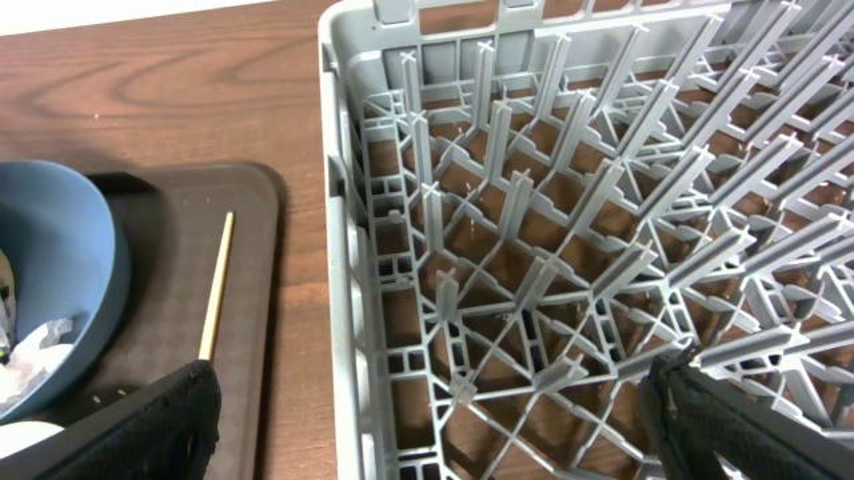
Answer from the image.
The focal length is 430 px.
If only the stick at x=211, y=318 can be moved, which way, left or right, should it go in the camera image to line up with the gripper? -> right
Suppose the lens faces south horizontally: is the stick at x=211, y=318 more to the west or east of the image centre? -> east
